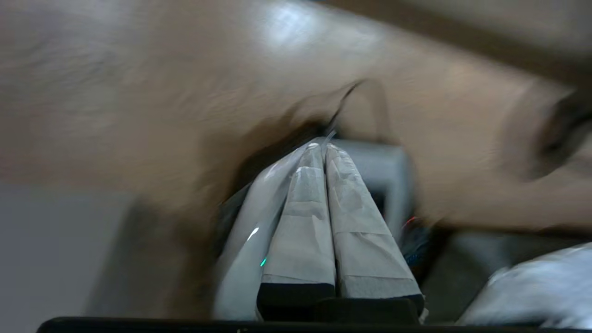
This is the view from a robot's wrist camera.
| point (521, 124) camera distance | 115.2 cm. |
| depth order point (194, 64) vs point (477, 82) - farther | Point (477, 82). |
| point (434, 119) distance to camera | 103.5 cm. |
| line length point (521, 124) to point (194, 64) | 120.0 cm. |
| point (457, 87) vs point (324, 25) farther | Point (457, 87). |
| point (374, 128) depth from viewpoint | 98.7 cm. |
